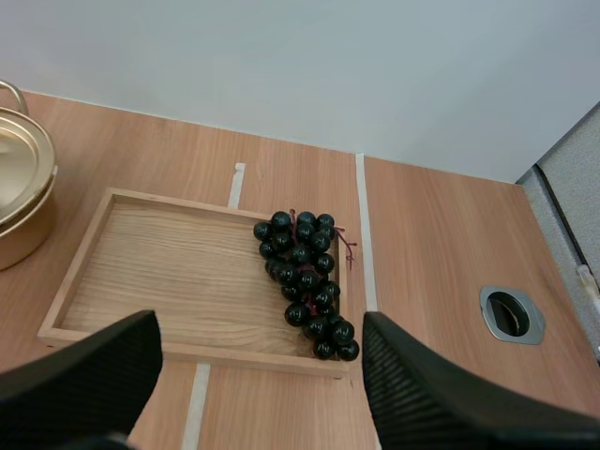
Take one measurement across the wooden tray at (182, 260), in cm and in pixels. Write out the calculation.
Actual size ≈ 15.8 cm
Edge pixels: (192, 359), (210, 205)
Apparent size = √((210 - 192)² + (359 - 205)²) = 155 px
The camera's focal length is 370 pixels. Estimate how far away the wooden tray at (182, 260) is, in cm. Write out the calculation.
Distance = focal length · actual size / apparent size = 370 · 15.8 / 155 = 37.7 cm
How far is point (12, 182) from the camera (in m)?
0.307
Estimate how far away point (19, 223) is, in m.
0.293
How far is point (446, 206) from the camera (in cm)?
50.5
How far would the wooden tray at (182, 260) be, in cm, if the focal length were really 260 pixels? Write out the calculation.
Distance = focal length · actual size / apparent size = 260 · 15.8 / 155 = 26.5 cm
